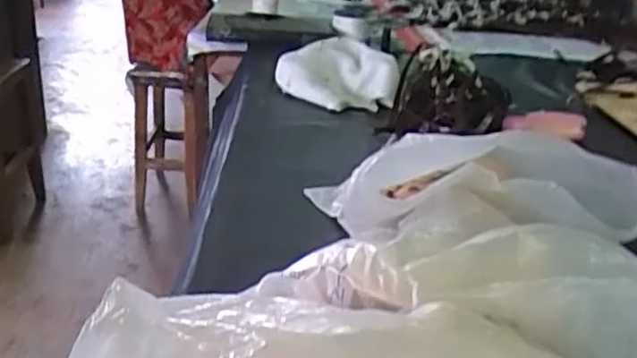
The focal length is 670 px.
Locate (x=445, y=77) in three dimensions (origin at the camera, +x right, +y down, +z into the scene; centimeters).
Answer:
(21.3, -17.0, 112.0)

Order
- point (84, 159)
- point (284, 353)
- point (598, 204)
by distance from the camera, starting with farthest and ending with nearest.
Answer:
point (84, 159), point (598, 204), point (284, 353)

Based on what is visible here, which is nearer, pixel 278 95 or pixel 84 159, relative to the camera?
pixel 278 95

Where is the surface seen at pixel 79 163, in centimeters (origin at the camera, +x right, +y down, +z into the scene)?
(-97.8, -6.4, 273.9)

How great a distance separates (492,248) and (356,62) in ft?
2.490

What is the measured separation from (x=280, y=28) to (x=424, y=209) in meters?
0.972

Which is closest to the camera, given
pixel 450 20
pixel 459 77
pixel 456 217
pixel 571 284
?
pixel 571 284

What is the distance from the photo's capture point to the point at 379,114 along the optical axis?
116.5 cm

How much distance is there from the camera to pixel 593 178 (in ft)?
1.904

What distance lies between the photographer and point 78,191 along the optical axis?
246.5 cm

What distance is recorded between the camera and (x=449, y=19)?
1.743 metres

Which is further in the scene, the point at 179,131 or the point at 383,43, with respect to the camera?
the point at 179,131

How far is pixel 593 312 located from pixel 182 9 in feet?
5.733

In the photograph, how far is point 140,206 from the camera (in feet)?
7.710

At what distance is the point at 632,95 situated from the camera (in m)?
1.282

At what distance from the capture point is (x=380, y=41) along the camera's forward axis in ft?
4.929

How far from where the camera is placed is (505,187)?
59.7cm

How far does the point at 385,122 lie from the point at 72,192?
1689 mm

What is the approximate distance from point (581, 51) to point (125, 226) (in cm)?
142.3

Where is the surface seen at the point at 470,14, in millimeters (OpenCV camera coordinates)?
(403, -436, 1781)

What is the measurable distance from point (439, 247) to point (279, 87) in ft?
2.447

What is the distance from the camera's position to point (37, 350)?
1534 millimetres

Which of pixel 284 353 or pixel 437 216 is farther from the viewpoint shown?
pixel 437 216
